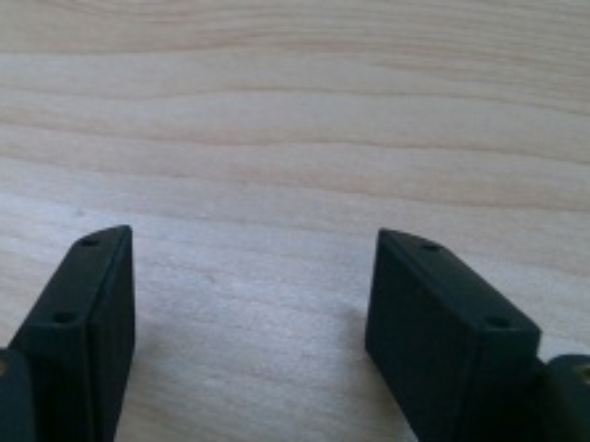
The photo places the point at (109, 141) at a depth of 136 mm.
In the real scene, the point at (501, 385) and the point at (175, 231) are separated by 75 mm, point to point.
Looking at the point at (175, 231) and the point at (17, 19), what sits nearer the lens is the point at (175, 231).
